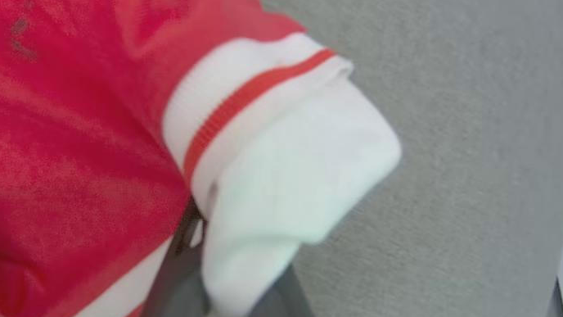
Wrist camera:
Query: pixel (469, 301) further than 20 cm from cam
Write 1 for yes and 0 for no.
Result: 1
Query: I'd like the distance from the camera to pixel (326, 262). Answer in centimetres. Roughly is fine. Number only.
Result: 19
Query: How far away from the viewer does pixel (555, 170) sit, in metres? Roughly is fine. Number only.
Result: 0.30
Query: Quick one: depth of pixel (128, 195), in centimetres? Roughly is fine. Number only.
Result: 12
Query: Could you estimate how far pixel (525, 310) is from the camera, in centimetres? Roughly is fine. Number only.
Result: 28
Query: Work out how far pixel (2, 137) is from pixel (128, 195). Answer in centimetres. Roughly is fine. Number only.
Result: 4
